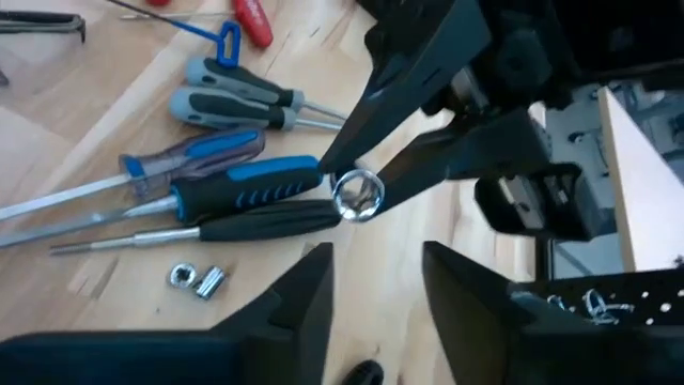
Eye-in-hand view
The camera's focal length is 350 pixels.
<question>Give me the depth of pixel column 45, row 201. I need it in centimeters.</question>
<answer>Around 19.9 centimeters.</answer>
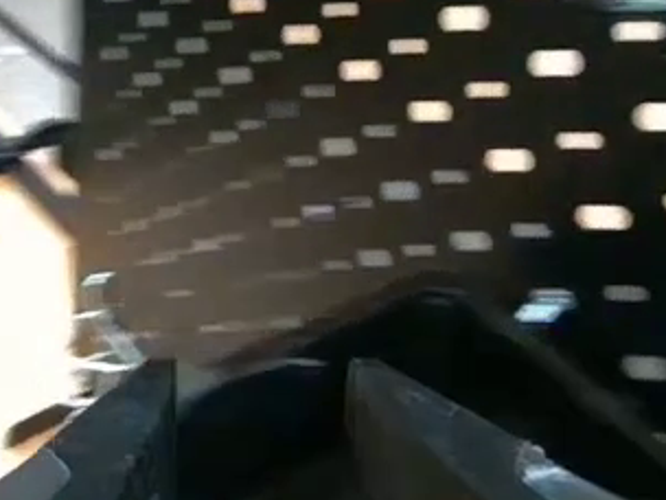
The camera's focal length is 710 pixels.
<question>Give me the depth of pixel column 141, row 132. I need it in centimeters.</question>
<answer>Around 29.8 centimeters.</answer>
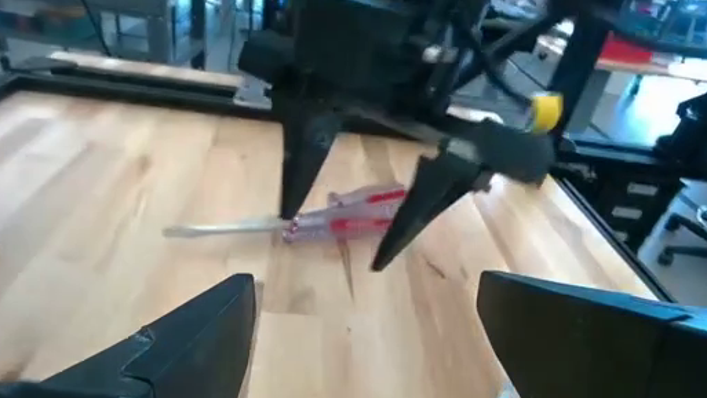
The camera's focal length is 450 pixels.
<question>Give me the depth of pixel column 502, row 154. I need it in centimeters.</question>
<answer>Around 20.8 centimeters.</answer>
